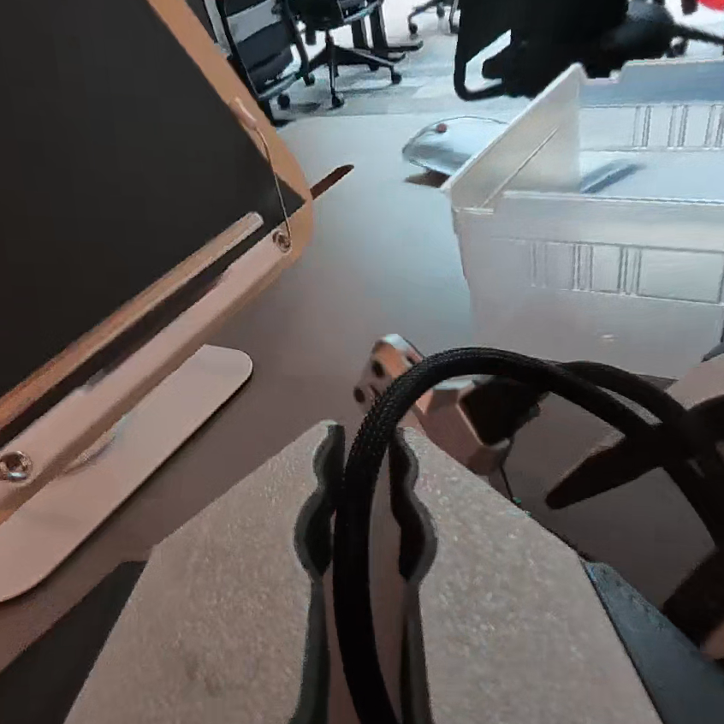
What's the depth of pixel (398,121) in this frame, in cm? 86.0 centimeters.
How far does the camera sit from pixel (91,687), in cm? 7.1 centimeters.
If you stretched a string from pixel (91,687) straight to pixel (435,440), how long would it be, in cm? 15.7 centimeters.
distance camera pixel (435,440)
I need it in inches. 8.6 inches.
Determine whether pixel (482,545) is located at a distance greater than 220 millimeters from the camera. Nope.
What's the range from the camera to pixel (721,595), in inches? 5.1 inches.
